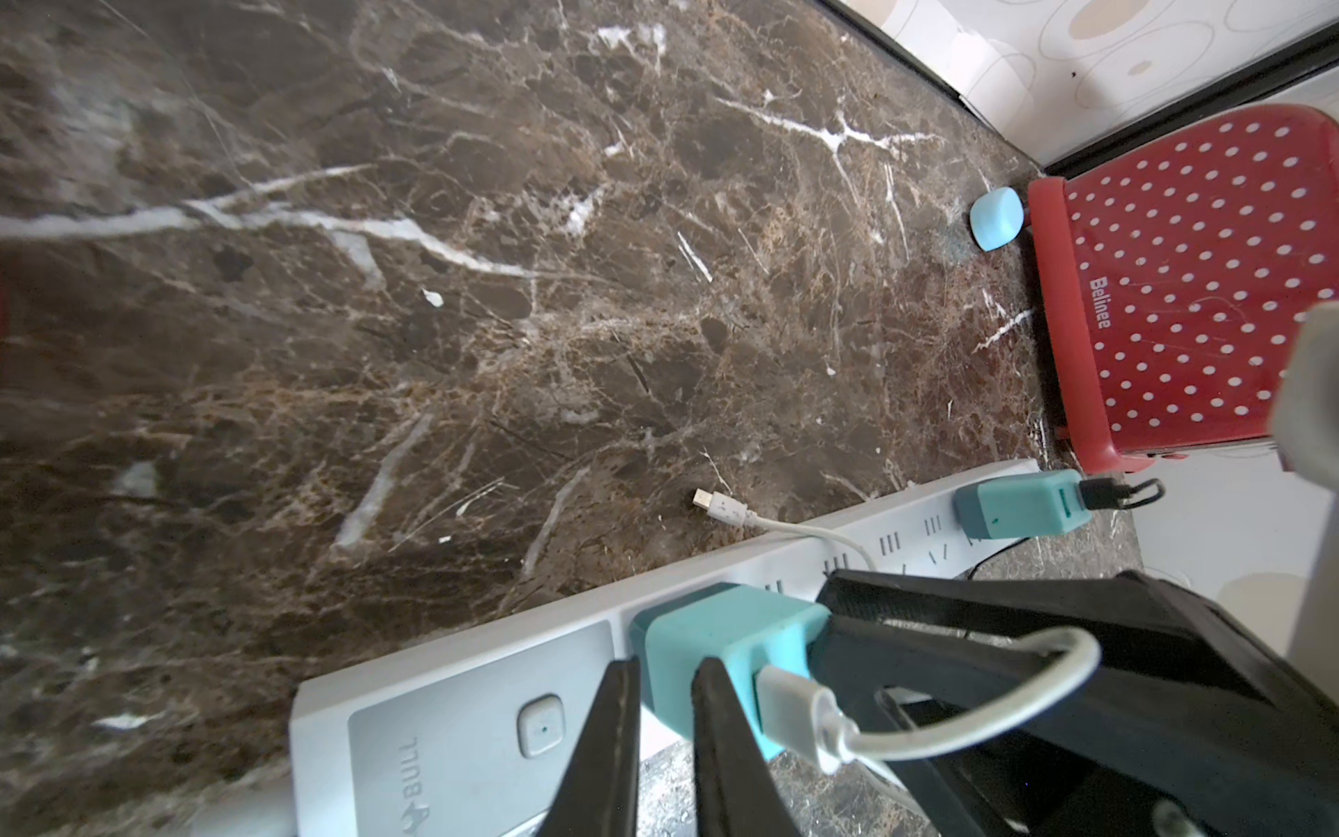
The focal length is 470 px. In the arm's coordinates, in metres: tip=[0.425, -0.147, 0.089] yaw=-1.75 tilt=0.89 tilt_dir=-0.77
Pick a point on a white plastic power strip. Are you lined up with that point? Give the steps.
White plastic power strip: pixel (411, 762)
Where the gripper would land if lowered vertically: (574, 643)
Offset right in the picture ~ -0.038 m
Offset up in the picture ~ -0.019 m
Picture right, in the arm's axes = (cos(yaw), sin(yaw)) = (cos(-1.75), sin(-1.75)) = (-0.178, -0.984)
Picture up, in the arm's axes = (-sin(yaw), cos(yaw)) = (0.984, -0.178)
Move = offset right * picture right + offset up * picture up = -0.038 * (-0.178, -0.984) + (-0.019) * (0.984, -0.178) = (-0.012, 0.041) m
Goal = tip + move = (0.425, -0.147) + (-0.012, 0.041) = (0.413, -0.106) m
Length of the move = sqrt((-0.012)**2 + 0.041**2) = 0.043 m
Lined up (within 0.02 m)? 0.043 >= 0.02, so no
